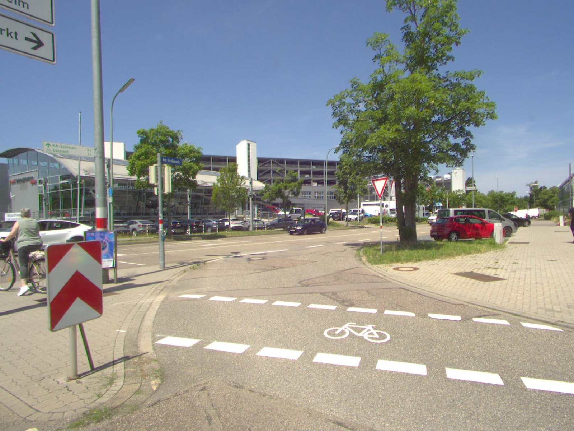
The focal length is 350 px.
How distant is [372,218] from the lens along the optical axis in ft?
189

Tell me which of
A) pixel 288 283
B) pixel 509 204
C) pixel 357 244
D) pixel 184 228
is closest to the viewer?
pixel 288 283

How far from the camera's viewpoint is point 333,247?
18.5 meters

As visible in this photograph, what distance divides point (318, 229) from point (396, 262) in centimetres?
2025

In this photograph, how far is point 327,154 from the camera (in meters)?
40.6

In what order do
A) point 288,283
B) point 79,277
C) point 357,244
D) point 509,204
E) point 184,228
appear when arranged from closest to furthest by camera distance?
point 79,277, point 288,283, point 357,244, point 184,228, point 509,204

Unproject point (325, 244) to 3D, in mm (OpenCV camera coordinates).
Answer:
(2351, 1670, 21416)

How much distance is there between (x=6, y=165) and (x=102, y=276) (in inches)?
3022

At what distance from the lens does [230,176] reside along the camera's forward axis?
34887 millimetres

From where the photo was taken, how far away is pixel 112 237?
348 inches

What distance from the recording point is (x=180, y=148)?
25.1 meters

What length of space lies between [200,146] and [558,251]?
21902 mm

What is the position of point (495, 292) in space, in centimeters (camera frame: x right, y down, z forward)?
(435, 154, 707)

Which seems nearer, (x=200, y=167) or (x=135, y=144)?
(x=135, y=144)

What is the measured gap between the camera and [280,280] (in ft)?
29.7

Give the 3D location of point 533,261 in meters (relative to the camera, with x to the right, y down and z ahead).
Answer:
(7.76, 1.38, 10.59)

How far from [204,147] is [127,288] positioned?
18.9m

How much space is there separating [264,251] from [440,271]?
8.82 meters

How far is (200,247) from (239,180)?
17201mm

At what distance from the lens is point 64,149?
845 cm

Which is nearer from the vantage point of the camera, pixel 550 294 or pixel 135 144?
pixel 550 294

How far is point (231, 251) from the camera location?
1728cm

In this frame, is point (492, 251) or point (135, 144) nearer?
point (492, 251)
